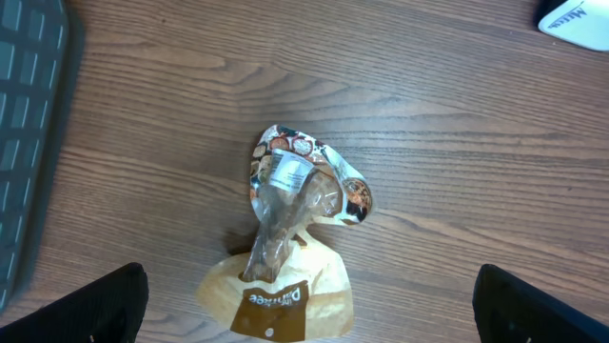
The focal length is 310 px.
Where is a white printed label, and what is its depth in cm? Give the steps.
Position in the image: (290, 170)
Edge pixels: (283, 189), (295, 154)
Size in the image = sqrt((295 - 283)^2 + (189 - 154)^2) = 37 px
Real size ≈ 3.5 cm
Depth = focal length * real size / size in the image = 310 * 3.5 / 37 = 29.3 cm
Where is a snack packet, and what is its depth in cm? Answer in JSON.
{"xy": [273, 292], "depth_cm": 28.8}
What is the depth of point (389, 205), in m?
0.34
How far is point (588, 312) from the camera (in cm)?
34.9
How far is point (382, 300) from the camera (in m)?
0.34
